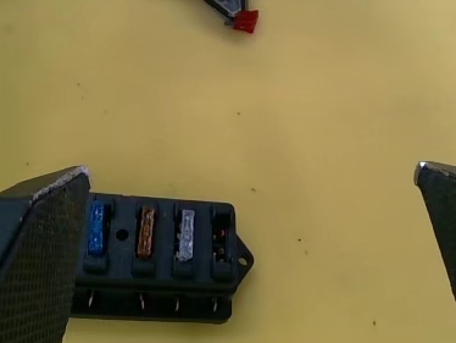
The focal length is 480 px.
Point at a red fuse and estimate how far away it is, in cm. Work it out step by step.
Position in the image: (148, 214)
Opposite edges: (143, 258), (148, 208)
Apparent size = √((148 - 143)² + (258 - 208)²) = 50 px
Actual size ≈ 1.9 cm
Depth = focal length × actual size / apparent size = 480 × 1.9 / 50 = 18.2 cm
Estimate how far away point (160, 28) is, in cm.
26.4
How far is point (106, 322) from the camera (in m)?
0.189
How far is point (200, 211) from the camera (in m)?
0.191
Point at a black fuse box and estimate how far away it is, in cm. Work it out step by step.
Position in the image: (140, 270)
Opposite edges: (160, 319), (169, 199)
Apparent size = √((169 - 160)² + (319 - 199)²) = 120 px
Actual size ≈ 4.6 cm
Depth = focal length × actual size / apparent size = 480 × 4.6 / 120 = 18.4 cm
